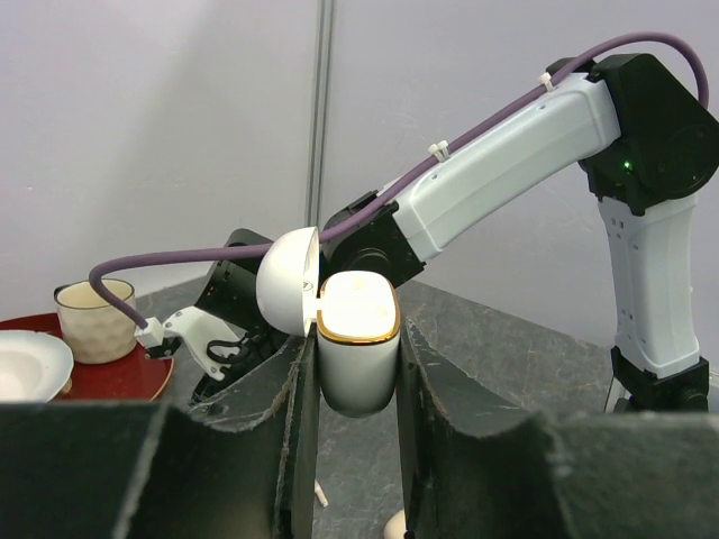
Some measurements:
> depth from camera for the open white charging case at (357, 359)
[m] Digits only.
0.118
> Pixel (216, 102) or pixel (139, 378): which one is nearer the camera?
pixel (139, 378)
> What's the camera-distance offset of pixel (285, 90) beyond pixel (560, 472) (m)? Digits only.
0.892
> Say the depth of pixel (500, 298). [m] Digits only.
0.878
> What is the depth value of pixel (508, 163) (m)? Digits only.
0.319
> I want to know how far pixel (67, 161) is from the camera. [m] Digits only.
0.628
